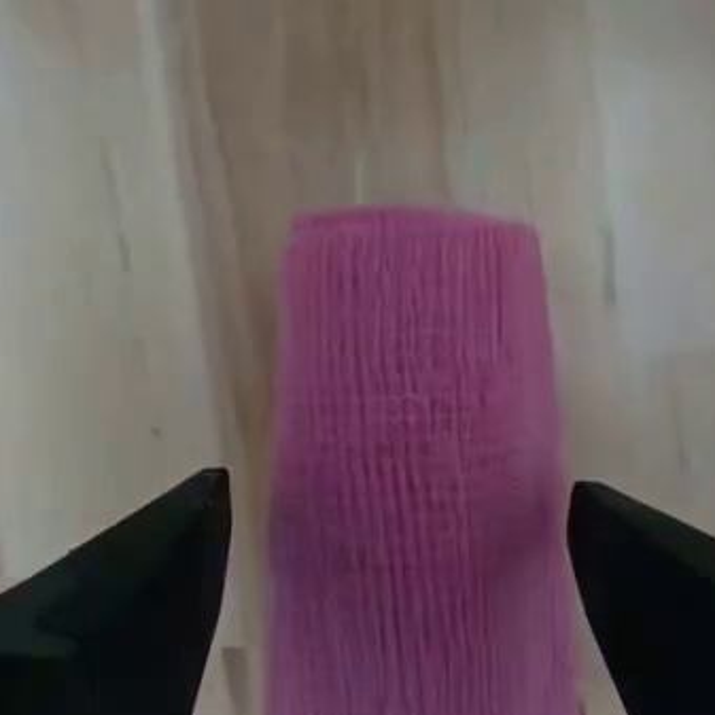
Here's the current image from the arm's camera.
the pink bandage roll vertical offset from gripper line, gripper frame - 0.8 in down.
the pink bandage roll distance from viewpoint - 4.1 in.
